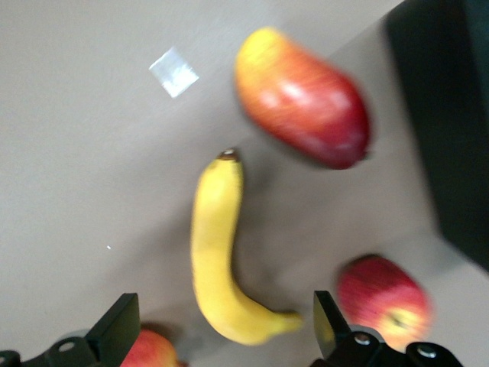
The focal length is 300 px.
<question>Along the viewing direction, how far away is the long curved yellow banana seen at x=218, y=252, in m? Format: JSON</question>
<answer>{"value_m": 0.234}</answer>
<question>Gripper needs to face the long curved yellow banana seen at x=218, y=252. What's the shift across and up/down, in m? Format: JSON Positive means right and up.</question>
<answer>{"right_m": -0.013, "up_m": 0.004}</answer>
